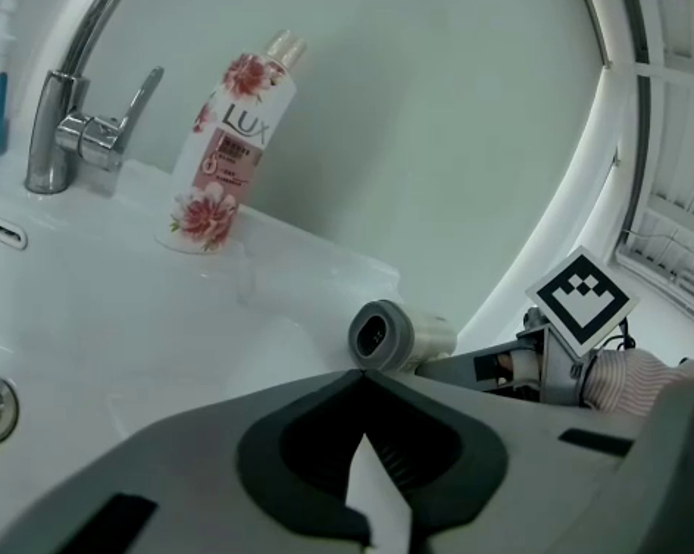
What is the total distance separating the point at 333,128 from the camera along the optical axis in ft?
1.139

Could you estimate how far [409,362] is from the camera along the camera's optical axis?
189mm

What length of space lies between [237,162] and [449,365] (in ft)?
0.840

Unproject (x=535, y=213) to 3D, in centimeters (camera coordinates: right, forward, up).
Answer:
(79.7, 73.5, 26.2)

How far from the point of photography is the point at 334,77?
298 mm

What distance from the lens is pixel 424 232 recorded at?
21.71 inches

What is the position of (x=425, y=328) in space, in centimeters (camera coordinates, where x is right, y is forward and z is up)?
(7.3, 19.7, -4.9)

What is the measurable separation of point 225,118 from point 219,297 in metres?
0.155

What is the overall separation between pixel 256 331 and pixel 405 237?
1.409ft

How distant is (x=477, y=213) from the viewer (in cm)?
59.2

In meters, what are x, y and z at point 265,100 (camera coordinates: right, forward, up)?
(-0.069, 0.146, 0.143)

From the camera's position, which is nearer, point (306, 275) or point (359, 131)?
point (306, 275)

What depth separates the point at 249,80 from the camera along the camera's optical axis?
128 millimetres

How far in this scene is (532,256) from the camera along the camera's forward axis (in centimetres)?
79.0

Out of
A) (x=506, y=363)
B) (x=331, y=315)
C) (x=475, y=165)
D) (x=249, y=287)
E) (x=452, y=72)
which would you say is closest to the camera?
(x=506, y=363)

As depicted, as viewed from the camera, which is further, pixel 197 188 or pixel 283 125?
pixel 283 125

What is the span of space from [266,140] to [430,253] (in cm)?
52.4

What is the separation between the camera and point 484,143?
1.548 feet

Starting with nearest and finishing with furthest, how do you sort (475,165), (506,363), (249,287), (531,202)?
(506,363), (249,287), (475,165), (531,202)

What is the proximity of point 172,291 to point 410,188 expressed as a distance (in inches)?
18.65

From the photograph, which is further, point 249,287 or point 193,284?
point 249,287

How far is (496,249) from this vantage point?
28.67 inches

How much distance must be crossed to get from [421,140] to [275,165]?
0.309 metres
